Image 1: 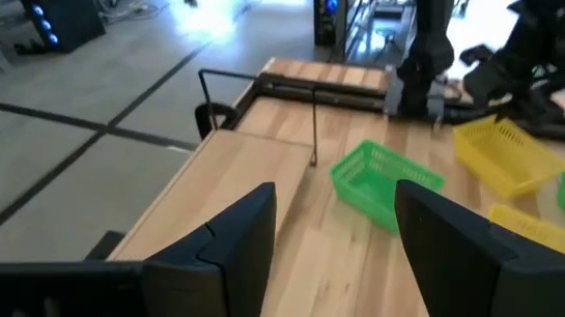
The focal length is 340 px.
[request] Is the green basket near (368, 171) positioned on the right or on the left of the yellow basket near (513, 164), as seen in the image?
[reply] Left
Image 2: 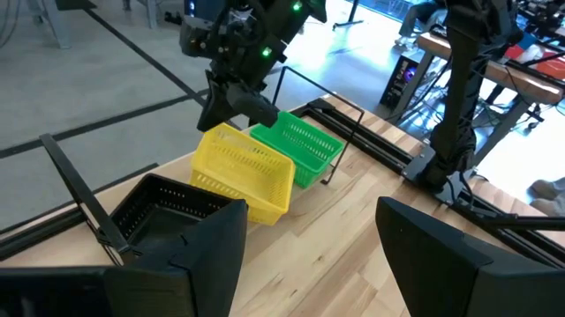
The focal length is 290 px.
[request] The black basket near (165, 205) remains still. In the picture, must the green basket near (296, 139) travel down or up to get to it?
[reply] Down
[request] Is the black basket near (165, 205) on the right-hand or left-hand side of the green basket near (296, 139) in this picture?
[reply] Left
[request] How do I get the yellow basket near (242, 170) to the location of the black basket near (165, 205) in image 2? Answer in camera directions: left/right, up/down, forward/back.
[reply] 10.6 cm left, 5.2 cm down, 7.6 cm back
